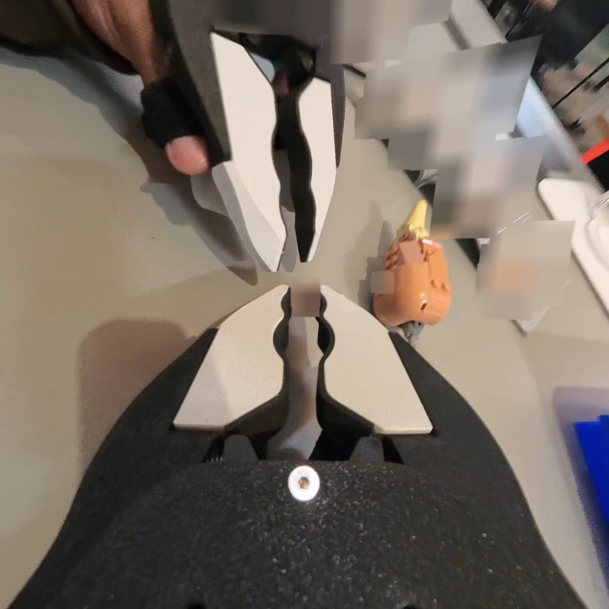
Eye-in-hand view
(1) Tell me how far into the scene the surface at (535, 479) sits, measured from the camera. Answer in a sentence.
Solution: The depth of the surface at (535, 479) is 19.4 cm.
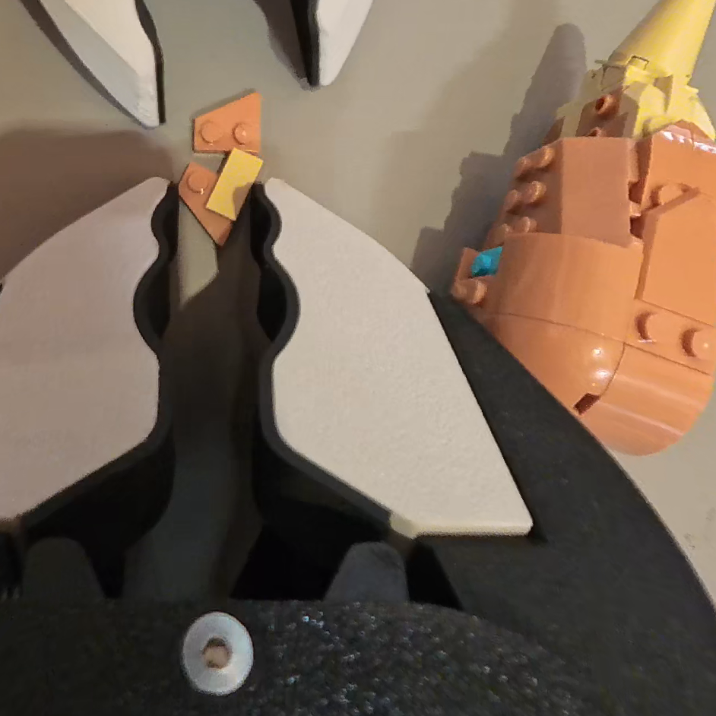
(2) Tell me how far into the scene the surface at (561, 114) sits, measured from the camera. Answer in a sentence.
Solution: The depth of the surface at (561, 114) is 15.6 cm.
